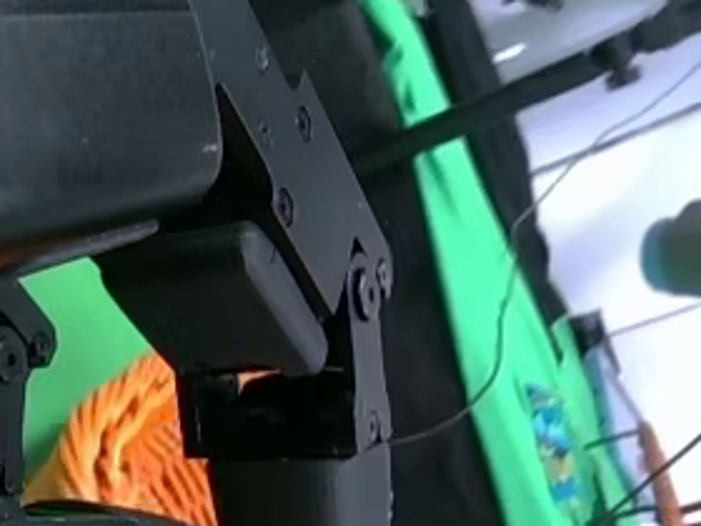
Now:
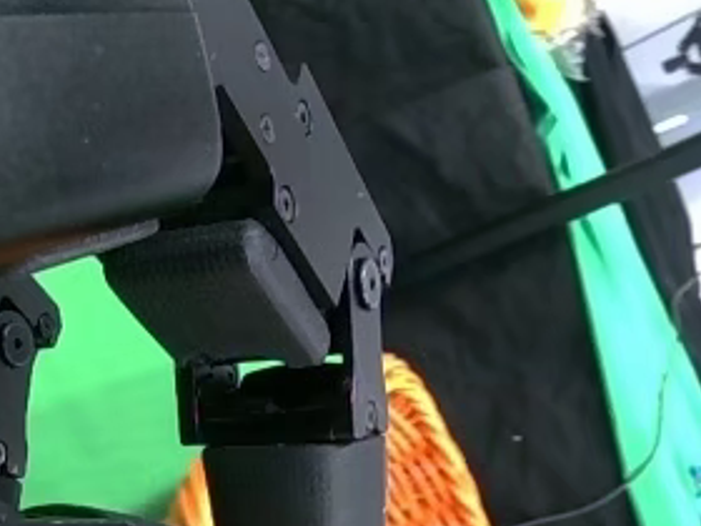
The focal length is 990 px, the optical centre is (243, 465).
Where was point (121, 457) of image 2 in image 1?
out of view
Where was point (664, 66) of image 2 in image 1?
out of view
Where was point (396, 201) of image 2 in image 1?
hidden
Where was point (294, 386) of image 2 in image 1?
moved
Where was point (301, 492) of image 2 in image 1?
moved
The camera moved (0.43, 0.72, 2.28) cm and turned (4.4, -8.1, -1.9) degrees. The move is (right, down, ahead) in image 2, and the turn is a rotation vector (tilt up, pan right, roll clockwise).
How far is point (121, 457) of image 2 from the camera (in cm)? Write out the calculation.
Same point in image 1: out of view, so can't triangulate
Estimated depth ≈ 33.8 cm
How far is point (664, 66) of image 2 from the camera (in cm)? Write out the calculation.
Same point in image 1: out of view, so can't triangulate
Estimated depth ≈ 125.7 cm
